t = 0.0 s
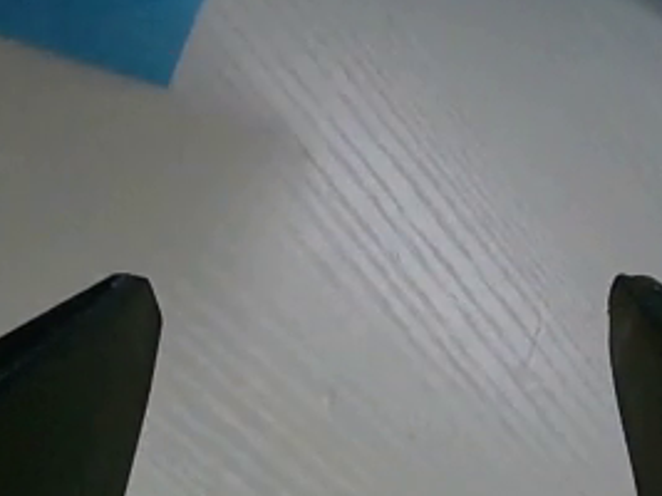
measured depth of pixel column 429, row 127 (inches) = 8.8
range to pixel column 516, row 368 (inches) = 9.6
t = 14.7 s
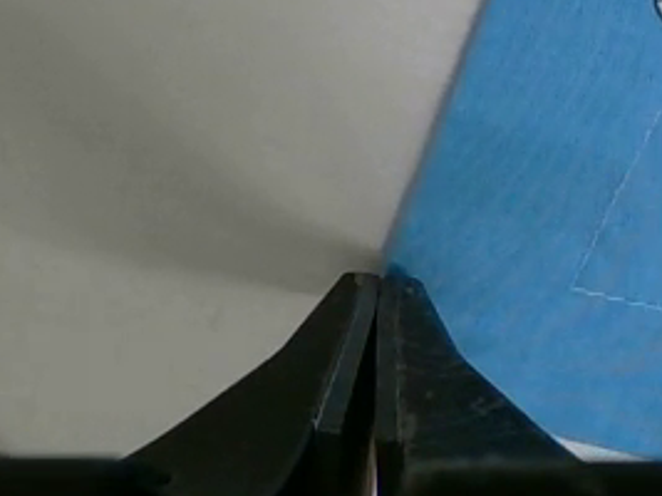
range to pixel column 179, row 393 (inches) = 6.6
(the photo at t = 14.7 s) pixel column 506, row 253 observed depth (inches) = 5.8
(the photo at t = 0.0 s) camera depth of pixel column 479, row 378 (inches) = 9.5
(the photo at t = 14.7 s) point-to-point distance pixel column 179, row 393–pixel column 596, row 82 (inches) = 3.4
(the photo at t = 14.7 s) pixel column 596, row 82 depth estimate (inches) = 5.2
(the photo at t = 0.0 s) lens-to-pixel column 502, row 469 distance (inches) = 9.8
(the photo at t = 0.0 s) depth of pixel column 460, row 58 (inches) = 8.7
